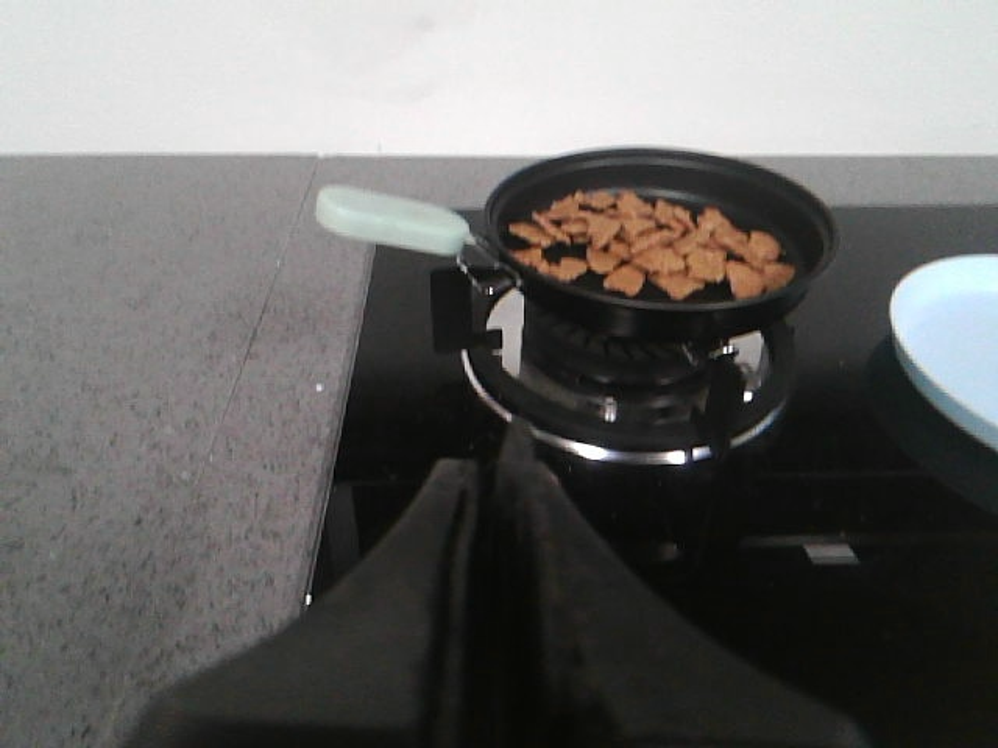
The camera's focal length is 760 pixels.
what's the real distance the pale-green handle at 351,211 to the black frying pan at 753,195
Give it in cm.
22.4

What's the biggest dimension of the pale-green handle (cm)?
6.4

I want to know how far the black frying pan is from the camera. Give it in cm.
41.2

